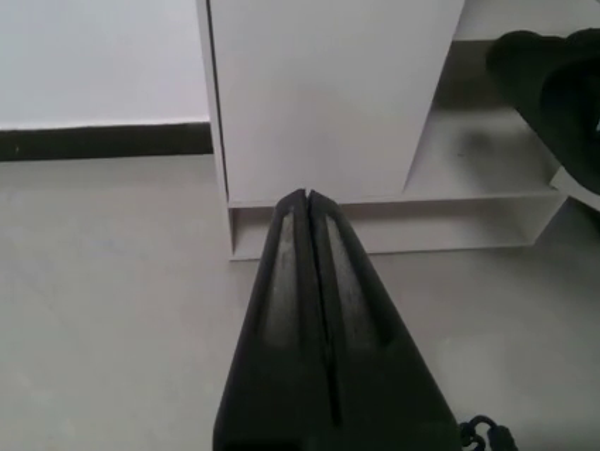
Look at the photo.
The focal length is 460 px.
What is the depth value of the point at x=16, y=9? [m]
The point at x=16, y=9 sits about 0.505 metres away.

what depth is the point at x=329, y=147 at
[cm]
45.0 centimetres from the camera.

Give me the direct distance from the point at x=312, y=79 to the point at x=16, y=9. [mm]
I get 380 millimetres.

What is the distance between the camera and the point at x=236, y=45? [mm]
Somewhere near 353 millimetres.

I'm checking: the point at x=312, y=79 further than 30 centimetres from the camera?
Yes

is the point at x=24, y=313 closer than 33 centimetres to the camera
No

